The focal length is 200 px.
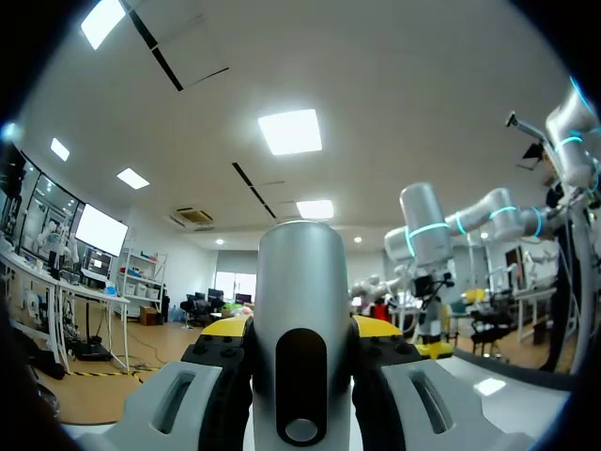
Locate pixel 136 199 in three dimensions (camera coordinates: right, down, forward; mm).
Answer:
(-3638, -716, 3098)

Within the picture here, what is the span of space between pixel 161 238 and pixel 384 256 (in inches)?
229.74

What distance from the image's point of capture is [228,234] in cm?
471.5

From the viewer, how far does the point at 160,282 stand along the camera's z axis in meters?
3.804

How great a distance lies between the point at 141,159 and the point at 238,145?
5.368 feet

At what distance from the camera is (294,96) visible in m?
1.528

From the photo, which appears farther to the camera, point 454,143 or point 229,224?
point 229,224

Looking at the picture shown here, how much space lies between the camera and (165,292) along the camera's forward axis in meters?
4.023

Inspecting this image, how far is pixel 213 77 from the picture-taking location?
122.6cm

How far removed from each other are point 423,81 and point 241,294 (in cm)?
559.6

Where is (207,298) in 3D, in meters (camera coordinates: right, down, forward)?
(-2.952, 1.969, 5.235)

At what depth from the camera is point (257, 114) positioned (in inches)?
67.36

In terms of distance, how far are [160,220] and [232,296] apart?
112.84 inches

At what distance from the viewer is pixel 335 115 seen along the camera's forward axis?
172.9cm

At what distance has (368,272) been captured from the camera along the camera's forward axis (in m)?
4.804
